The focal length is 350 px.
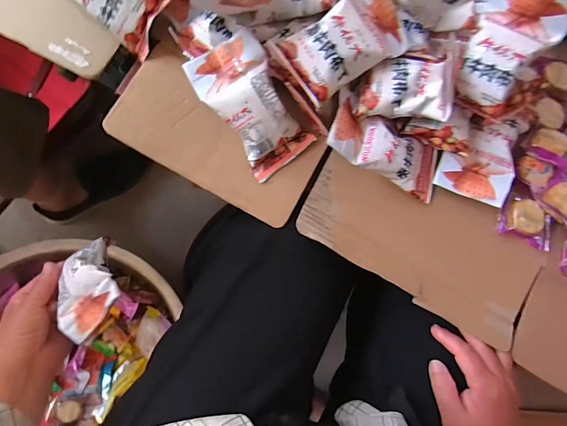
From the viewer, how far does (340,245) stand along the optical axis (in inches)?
14.98

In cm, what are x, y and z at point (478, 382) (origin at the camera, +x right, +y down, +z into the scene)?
(20.1, 17.4, 36.2)

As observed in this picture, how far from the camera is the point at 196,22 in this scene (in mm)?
367

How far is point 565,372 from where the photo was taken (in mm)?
493

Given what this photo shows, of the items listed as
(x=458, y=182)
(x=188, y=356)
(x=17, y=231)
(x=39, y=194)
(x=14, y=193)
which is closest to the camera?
(x=188, y=356)

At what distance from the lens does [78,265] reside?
1.405ft

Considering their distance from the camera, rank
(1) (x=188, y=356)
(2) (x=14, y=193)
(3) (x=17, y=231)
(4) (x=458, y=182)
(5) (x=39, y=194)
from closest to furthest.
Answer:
(1) (x=188, y=356)
(4) (x=458, y=182)
(2) (x=14, y=193)
(5) (x=39, y=194)
(3) (x=17, y=231)

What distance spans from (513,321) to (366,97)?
11.76 inches

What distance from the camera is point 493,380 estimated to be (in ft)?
1.189

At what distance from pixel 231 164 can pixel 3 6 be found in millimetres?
297

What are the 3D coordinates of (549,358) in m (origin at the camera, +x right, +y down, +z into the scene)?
(0.391, 0.213, 0.512)

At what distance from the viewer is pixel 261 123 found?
353 millimetres

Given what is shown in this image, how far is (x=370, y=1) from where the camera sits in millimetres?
341

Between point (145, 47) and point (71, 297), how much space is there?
0.963 feet

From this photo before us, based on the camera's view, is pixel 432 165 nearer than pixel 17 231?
Yes

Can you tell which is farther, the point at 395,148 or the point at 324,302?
the point at 324,302

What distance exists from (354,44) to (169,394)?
37.7cm

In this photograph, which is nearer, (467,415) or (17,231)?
(467,415)

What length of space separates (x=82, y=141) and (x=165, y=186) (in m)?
0.185

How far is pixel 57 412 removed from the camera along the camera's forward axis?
0.697 metres

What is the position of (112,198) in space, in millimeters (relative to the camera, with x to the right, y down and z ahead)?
(-383, -35, 808)

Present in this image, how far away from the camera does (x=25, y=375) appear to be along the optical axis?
392 millimetres

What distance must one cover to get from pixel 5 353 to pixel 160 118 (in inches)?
11.80
